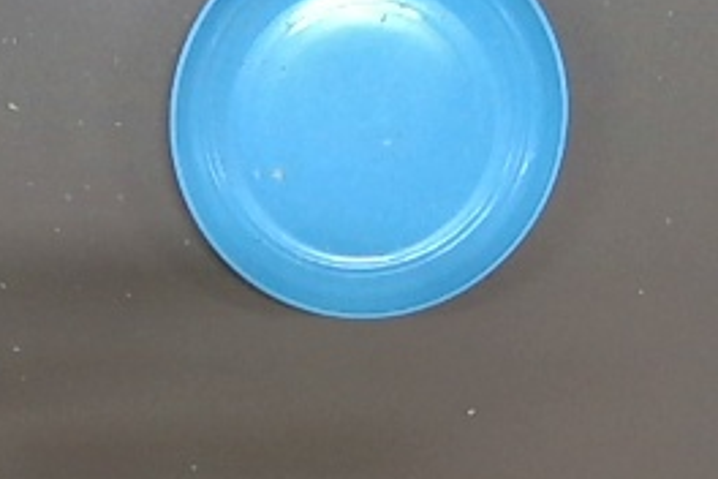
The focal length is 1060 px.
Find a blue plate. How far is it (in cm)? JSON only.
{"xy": [371, 88], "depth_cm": 53.5}
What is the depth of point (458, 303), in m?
0.582
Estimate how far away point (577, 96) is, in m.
0.550
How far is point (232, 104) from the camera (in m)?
0.532
